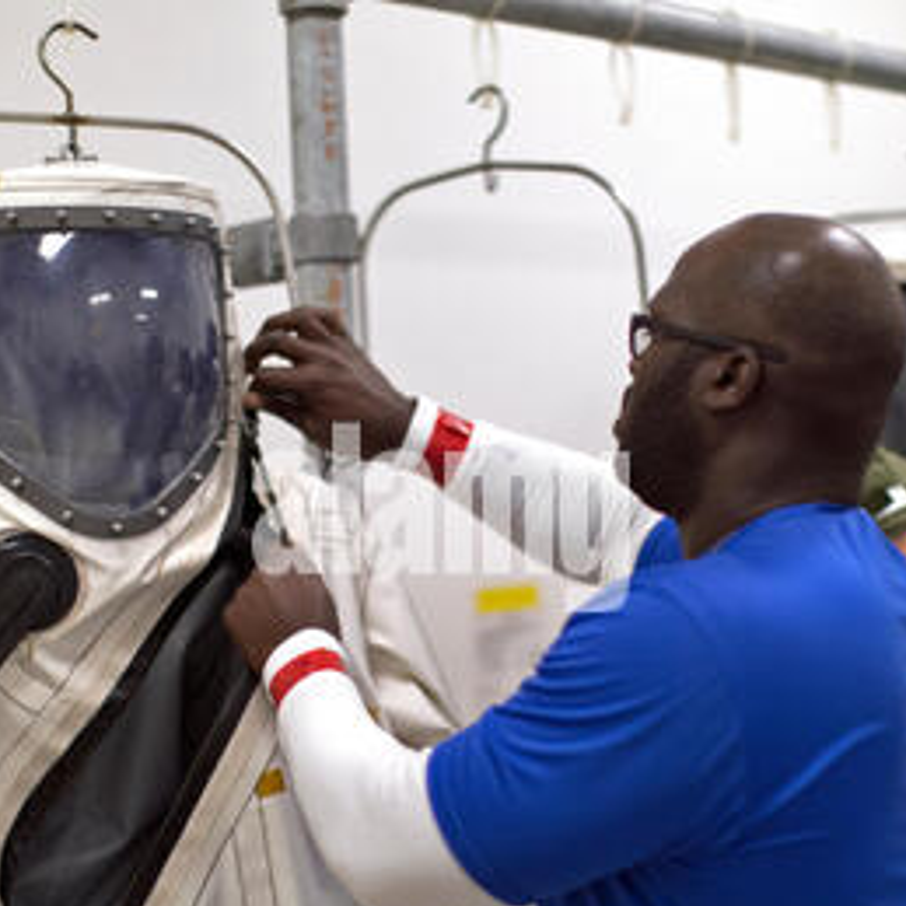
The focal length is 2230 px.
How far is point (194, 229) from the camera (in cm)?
208.1
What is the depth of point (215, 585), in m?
2.108
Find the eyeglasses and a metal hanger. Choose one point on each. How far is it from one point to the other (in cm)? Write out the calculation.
Eyeglasses: pixel (694, 337), depth: about 184.1 cm
Metal hanger: pixel (68, 152), depth: about 212.5 cm
Offset in the image plane: about 60.0 cm
Depth offset = 212.5 - 184.1 = 28.4 cm
Total distance = sqrt(offset in the image plane^2 + depth offset^2) = sqrt(60.0^2 + 28.4^2) = 66.4 cm
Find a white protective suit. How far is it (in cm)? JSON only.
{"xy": [127, 634], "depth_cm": 206.7}
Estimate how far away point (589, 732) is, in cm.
172.2
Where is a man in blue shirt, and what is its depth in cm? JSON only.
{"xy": [669, 683], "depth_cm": 171.1}
